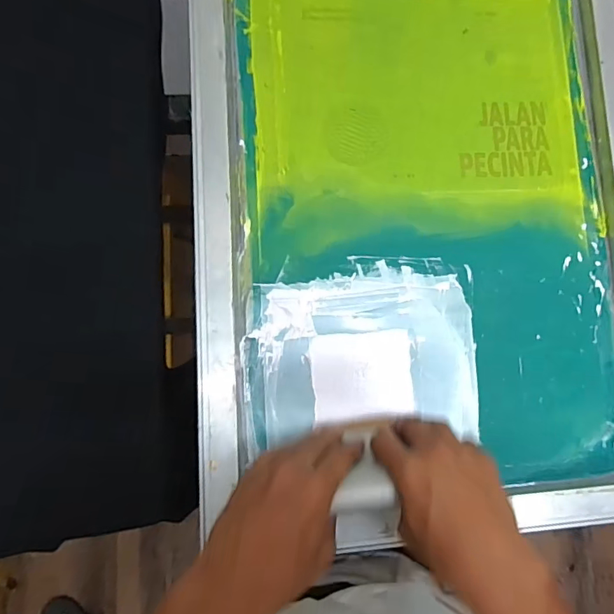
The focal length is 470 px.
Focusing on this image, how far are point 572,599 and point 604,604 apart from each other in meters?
0.086

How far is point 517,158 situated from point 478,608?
43.3 cm

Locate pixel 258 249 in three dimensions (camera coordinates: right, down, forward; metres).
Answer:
(-0.046, -0.059, 0.497)

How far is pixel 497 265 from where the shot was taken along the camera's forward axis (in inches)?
18.45

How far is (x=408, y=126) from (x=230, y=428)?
359 millimetres

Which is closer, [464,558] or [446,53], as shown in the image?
[464,558]

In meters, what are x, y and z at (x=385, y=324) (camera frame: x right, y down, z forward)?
(0.083, 0.018, 0.473)

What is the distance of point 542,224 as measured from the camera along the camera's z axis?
0.472m

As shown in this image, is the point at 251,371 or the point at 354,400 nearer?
the point at 251,371

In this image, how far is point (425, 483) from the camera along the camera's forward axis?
29.5 cm

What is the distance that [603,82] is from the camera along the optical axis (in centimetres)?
47.0

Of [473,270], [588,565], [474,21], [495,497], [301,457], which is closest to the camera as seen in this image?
[495,497]

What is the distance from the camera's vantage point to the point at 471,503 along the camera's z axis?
0.939ft

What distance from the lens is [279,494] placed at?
0.300 metres

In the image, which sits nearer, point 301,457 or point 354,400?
point 301,457

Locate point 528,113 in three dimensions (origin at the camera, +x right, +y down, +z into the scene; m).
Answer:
(0.249, -0.218, 0.494)

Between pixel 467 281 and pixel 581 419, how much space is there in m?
0.188

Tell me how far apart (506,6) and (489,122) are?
15.1cm

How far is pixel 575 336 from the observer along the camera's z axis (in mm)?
452

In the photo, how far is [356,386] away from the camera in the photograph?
0.604m

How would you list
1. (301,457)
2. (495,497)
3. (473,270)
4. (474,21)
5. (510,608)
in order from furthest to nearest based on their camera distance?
(474,21)
(473,270)
(301,457)
(495,497)
(510,608)

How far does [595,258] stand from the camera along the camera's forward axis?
1.516 feet

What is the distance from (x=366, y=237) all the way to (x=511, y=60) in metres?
0.273
